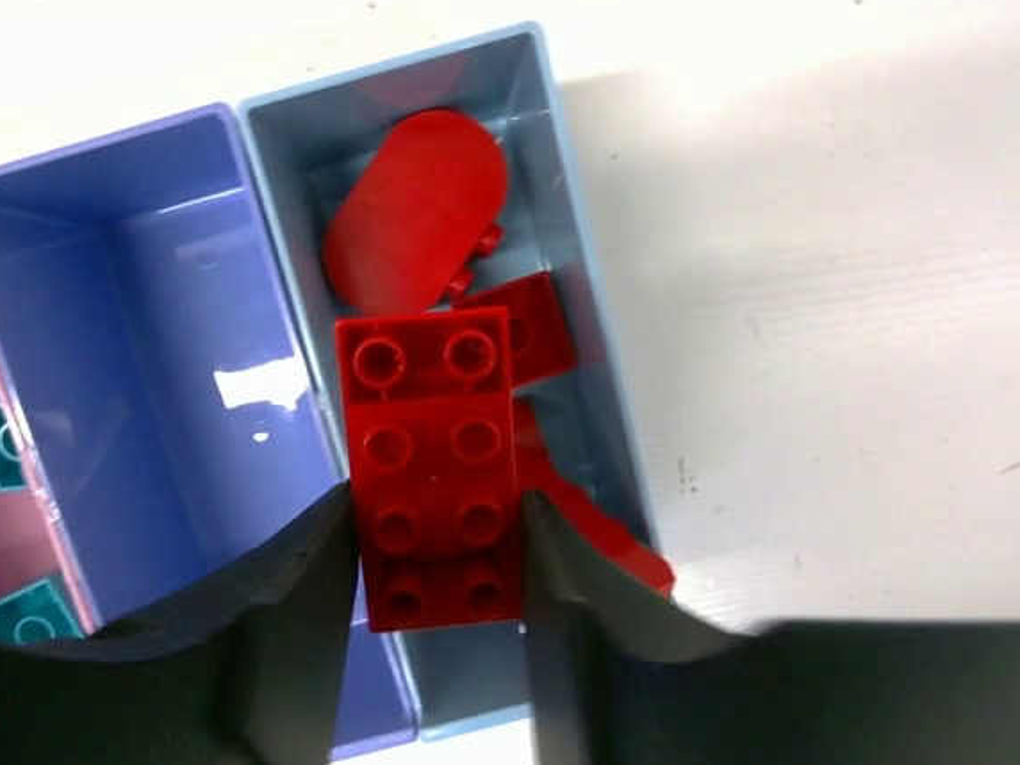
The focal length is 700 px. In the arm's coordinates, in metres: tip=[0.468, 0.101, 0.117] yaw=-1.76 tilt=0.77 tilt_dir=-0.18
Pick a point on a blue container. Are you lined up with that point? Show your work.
Blue container: at (316, 132)
Where the gripper would land if lowered vertically: (437, 504)
Gap right in the image ≈ -0.036 m
Gap up in the image ≈ 0.091 m
Image right, in the arm's axes = (cos(yaw), sin(yaw)) = (cos(-1.76), sin(-1.76)) = (-0.188, -0.982)
Image up, in the arm's axes = (-sin(yaw), cos(yaw)) = (0.982, -0.188)
Move = gap right * image right + gap up * image up = -0.036 * (-0.188, -0.982) + 0.091 * (0.982, -0.188) = (0.096, 0.018) m
New position = tip + move = (0.468, 0.101) + (0.096, 0.018) = (0.564, 0.119) m
Distance to move = sqrt(0.096^2 + 0.018^2) = 0.098 m
Lined up (within 0.02 m)? 0.098 >= 0.02, so no
